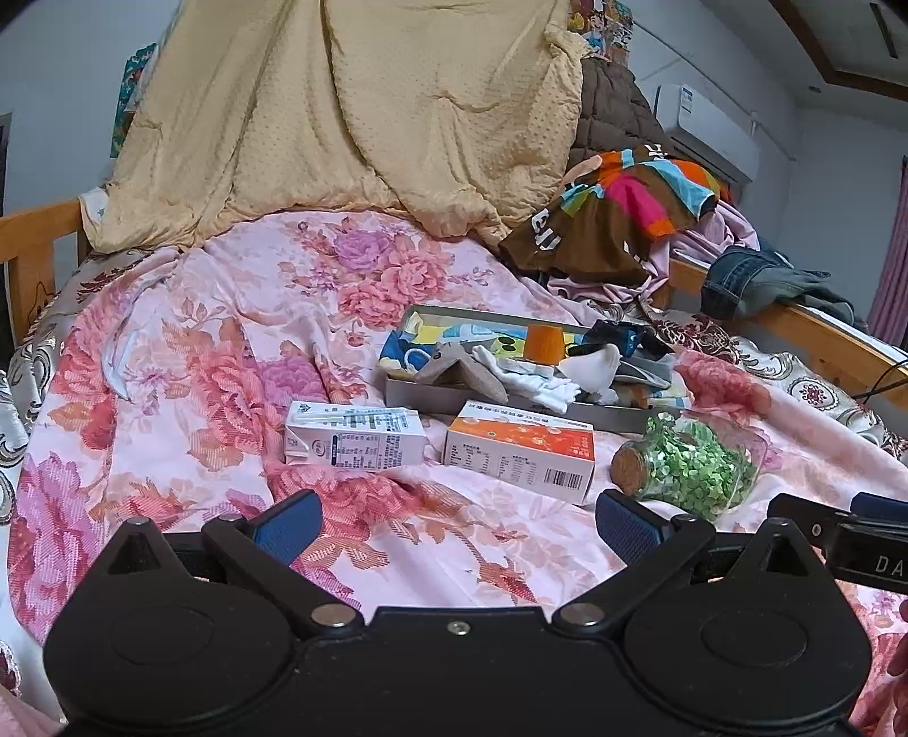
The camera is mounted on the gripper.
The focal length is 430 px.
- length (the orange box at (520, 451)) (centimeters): 12.7
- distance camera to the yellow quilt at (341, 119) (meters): 0.891
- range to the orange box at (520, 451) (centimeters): 34.7
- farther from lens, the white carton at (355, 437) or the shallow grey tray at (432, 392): shallow grey tray
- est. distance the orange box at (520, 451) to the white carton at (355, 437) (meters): 0.134
